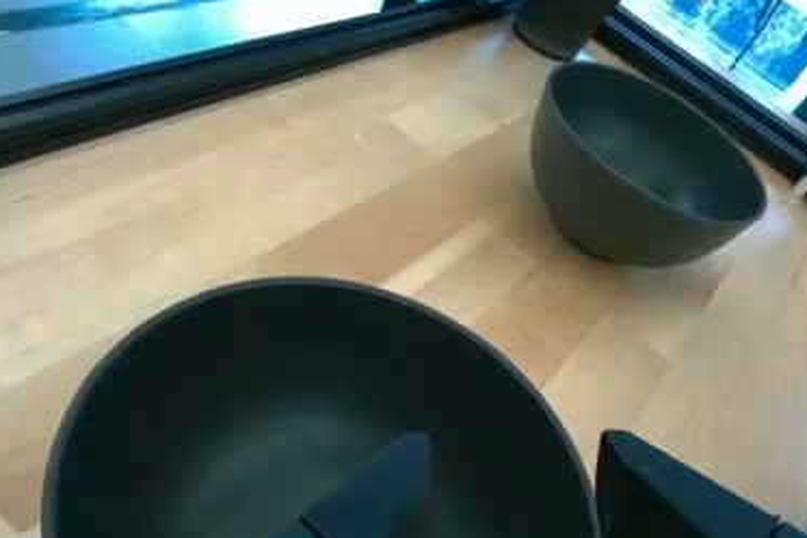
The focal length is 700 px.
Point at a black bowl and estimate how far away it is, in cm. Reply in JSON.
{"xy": [665, 163], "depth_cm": 48.8}
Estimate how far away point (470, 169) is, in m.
0.46
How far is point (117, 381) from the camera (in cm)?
18.8
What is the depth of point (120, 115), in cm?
35.1
